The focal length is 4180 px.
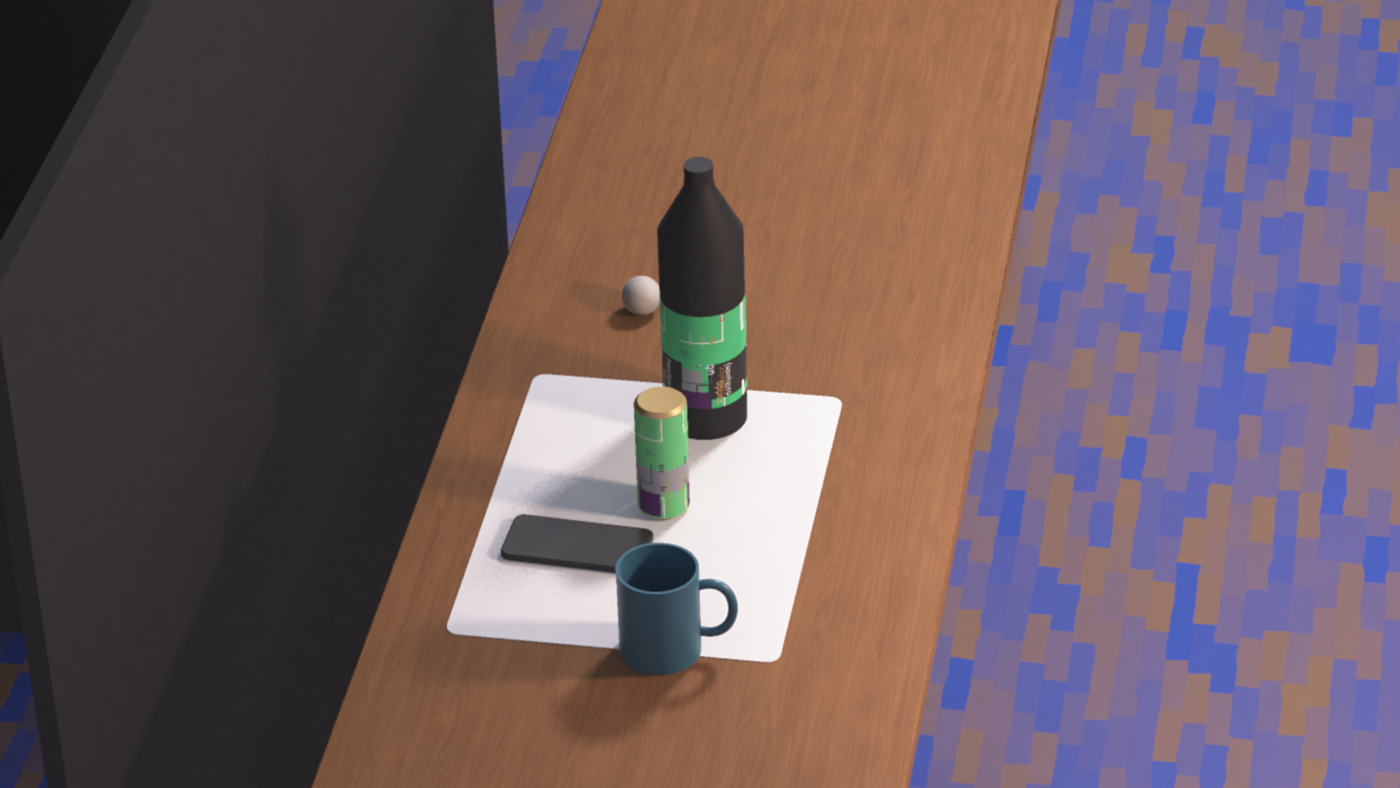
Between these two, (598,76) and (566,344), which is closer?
(566,344)

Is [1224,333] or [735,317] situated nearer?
[735,317]

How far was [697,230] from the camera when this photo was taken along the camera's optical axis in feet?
13.807

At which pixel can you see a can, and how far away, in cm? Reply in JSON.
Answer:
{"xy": [661, 453], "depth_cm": 418.4}

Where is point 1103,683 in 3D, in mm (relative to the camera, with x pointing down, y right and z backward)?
(361, 502, -5208)

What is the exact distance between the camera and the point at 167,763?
424.7 cm

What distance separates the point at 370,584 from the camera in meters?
5.091

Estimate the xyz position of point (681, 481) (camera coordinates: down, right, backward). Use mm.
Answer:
(88, -19, -4214)

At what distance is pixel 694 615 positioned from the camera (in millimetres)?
4019

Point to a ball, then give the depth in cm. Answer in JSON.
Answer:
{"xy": [641, 295], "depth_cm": 450.9}

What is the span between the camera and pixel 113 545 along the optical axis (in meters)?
3.997

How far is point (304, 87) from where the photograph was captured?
458.4 cm

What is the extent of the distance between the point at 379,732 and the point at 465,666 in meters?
0.124

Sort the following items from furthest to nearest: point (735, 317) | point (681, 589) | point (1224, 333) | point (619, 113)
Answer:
point (1224, 333) > point (619, 113) > point (735, 317) > point (681, 589)

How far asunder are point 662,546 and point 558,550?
179 mm

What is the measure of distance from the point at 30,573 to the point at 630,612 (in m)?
0.590

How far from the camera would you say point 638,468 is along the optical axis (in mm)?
4213

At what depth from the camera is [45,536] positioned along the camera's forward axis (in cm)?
378.3

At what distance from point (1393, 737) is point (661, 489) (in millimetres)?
1305
